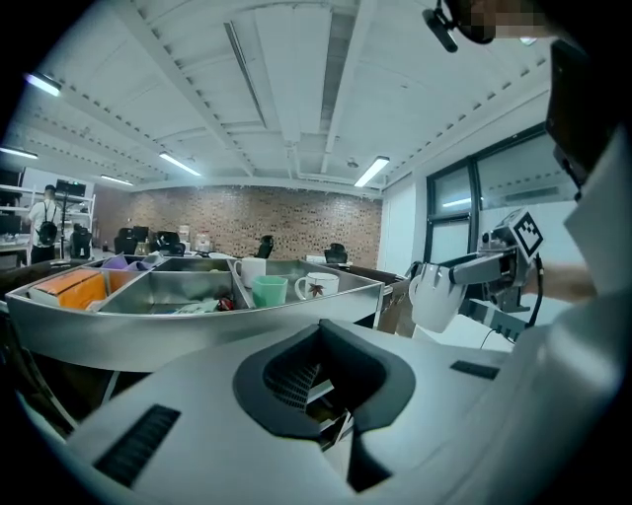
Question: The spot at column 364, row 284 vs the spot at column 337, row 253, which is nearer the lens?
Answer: The spot at column 364, row 284

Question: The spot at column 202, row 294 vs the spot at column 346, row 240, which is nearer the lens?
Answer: The spot at column 202, row 294

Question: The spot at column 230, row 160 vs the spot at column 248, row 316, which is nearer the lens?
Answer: The spot at column 248, row 316

